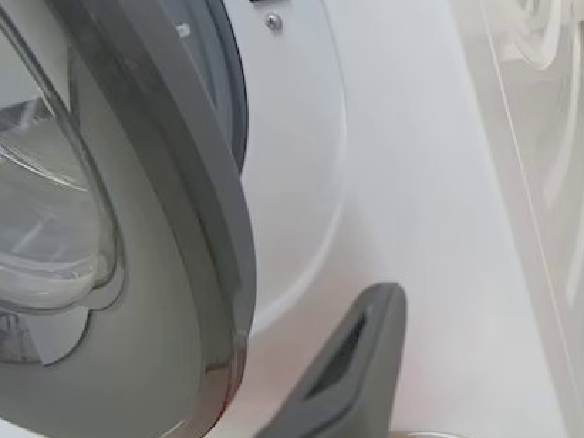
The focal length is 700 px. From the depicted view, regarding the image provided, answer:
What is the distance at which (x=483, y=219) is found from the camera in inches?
15.20

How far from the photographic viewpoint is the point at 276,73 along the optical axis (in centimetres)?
40.6

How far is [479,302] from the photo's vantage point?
42.4 centimetres

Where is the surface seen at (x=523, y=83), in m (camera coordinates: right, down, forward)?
(0.147, -0.090, 0.437)

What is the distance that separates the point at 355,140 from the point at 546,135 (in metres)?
0.175

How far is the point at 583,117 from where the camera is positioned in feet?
2.139

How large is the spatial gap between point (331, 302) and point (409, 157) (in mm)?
130

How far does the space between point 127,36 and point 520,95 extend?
0.244 m

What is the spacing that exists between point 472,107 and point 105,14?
16.9 centimetres

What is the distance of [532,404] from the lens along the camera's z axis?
461 millimetres

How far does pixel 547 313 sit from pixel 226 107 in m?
0.241

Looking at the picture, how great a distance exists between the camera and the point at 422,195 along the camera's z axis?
1.289 feet

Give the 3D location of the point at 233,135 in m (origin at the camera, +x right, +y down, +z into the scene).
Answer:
(-0.033, -0.050, 0.443)

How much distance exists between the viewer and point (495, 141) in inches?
14.52

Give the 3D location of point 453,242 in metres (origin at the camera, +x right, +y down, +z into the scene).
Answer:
(0.092, 0.015, 0.403)

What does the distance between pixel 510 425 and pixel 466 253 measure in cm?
15.7

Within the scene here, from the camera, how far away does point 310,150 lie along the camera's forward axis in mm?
426

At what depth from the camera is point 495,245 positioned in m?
0.393
